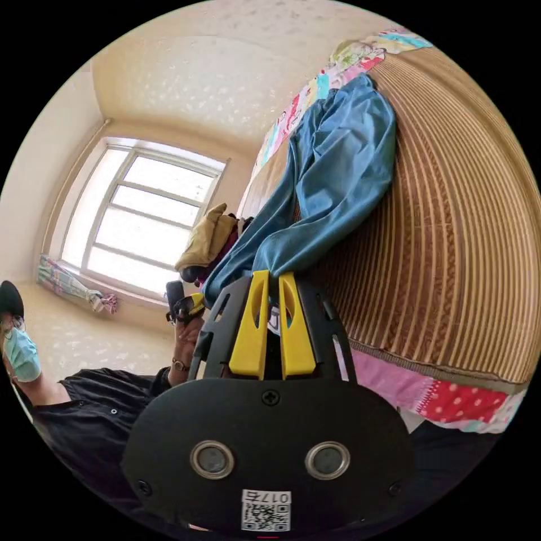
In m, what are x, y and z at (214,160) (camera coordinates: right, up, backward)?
(-0.613, 1.248, -1.358)

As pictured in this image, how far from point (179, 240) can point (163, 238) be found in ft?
0.615

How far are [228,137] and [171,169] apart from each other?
29.61 inches

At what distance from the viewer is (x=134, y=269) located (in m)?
1.299

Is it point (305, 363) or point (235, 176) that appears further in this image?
point (235, 176)

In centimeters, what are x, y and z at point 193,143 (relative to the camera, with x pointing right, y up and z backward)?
(-85.1, 145.4, -122.6)

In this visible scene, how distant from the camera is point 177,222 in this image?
144.4cm

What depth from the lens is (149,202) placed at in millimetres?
1316

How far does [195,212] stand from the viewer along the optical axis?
5.018 feet

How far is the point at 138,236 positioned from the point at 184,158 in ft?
3.349

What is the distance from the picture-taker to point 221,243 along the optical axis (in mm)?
557

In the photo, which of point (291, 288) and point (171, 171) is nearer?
point (291, 288)

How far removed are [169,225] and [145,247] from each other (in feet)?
1.190

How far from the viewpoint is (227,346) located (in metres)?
0.066

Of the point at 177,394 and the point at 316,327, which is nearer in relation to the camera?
the point at 177,394

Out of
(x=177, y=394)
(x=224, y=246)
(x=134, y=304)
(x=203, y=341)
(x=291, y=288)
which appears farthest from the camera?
(x=134, y=304)

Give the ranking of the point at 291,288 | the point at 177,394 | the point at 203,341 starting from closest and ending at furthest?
the point at 177,394 → the point at 203,341 → the point at 291,288

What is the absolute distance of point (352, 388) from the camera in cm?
4.4

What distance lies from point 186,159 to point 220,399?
2.130 metres

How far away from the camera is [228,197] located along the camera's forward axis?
1478mm

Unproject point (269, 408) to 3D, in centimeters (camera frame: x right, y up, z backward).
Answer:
(-0.1, -4.3, -4.1)

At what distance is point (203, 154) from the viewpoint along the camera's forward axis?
1.300m

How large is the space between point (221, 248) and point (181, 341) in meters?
0.353
